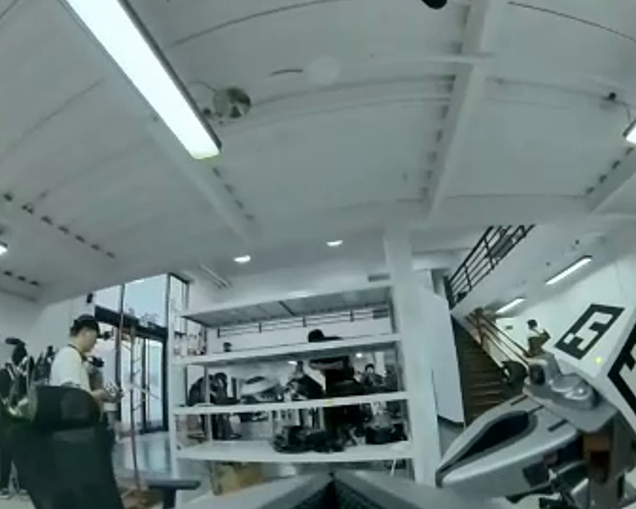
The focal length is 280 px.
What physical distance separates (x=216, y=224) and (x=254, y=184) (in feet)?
2.608

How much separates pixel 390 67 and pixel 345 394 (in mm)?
2419

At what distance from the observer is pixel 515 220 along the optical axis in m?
3.003

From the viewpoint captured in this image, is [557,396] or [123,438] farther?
[123,438]

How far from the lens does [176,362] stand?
2.273 m

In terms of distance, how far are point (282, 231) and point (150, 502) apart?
3341 mm

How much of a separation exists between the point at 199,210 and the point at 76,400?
2351mm

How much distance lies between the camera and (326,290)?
2.350m

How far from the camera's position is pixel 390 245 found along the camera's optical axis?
9.734 ft

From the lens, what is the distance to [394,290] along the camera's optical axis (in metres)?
2.480

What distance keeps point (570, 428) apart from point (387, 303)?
2800mm

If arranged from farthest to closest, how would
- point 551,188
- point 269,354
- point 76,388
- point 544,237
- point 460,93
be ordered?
1. point 544,237
2. point 551,188
3. point 269,354
4. point 460,93
5. point 76,388

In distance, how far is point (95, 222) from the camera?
283.0cm

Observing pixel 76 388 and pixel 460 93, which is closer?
pixel 76 388

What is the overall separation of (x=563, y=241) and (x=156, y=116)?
590.0cm

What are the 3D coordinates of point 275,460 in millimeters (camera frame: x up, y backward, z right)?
(-1564, -1806, -354)

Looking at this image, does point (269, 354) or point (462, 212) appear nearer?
point (269, 354)

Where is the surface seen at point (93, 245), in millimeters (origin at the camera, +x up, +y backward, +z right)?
(257, -3186, -2817)

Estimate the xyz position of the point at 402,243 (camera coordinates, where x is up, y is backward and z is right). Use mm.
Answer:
(139, -2998, 886)

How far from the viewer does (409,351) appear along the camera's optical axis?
7.257ft

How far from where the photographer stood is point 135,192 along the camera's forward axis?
257.3 centimetres

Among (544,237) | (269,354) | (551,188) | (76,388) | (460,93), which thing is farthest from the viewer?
(544,237)

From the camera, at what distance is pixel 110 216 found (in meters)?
2.797
